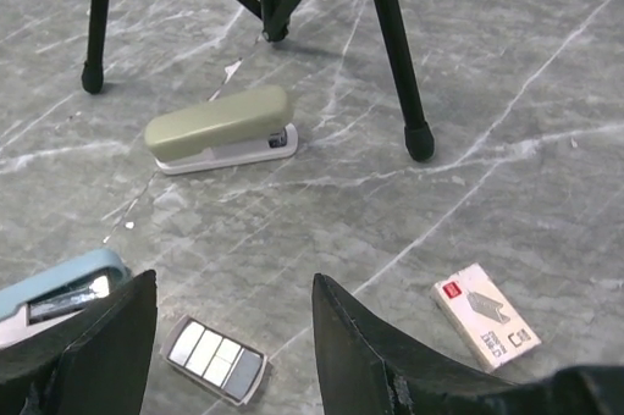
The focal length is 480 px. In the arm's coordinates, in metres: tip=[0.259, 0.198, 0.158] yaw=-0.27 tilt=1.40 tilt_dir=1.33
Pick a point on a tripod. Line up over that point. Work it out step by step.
Tripod: pixel (274, 9)
Spot straight below the gripper: (286, 386)
Offset right in the picture ≈ 0.004 m
Offset up in the picture ≈ 0.277 m
Picture right, in the arm's axes = (cos(yaw), sin(yaw)) = (cos(-0.27), sin(-0.27)) = (0.964, -0.267)
Picture up, in the arm's axes = (-sin(yaw), cos(yaw)) = (0.267, 0.964)
Move = offset right × picture right + offset up × picture up = 0.004 × (0.964, -0.267) + 0.277 × (0.267, 0.964) = (0.078, 0.266) m
Target = tip + move = (0.259, 0.198) + (0.078, 0.266) = (0.337, 0.464) m
Distance to move = √(0.078² + 0.266²) = 0.277 m
Already lined up (within 0.02 m)? 0.277 ≥ 0.02, so no
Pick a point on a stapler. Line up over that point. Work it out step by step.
Stapler: pixel (242, 128)
Spot straight below the gripper: (286, 386)
Offset right in the picture ≈ -0.020 m
Offset up in the picture ≈ 0.158 m
Picture right, in the arm's axes = (cos(yaw), sin(yaw)) = (cos(-0.27), sin(-0.27)) = (0.964, -0.267)
Picture up, in the arm's axes = (-sin(yaw), cos(yaw)) = (0.267, 0.964)
Move = offset right × picture right + offset up × picture up = -0.020 × (0.964, -0.267) + 0.158 × (0.267, 0.964) = (0.023, 0.158) m
Target = tip + move = (0.259, 0.198) + (0.023, 0.158) = (0.282, 0.356) m
Distance to move = √(0.023² + 0.158²) = 0.160 m
Already lined up (within 0.02 m)? 0.160 ≥ 0.02, so no
